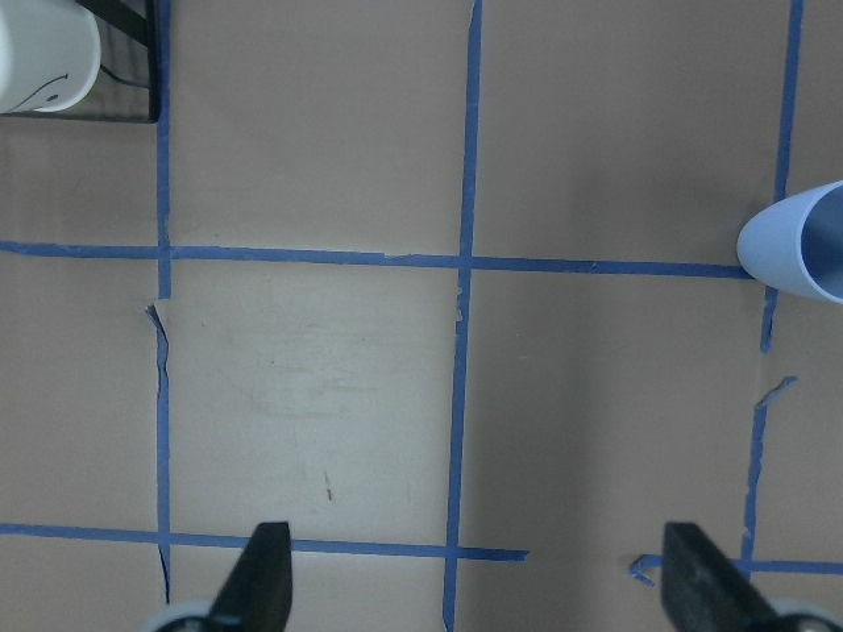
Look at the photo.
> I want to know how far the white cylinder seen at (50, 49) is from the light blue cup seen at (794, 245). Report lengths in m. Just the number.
0.473
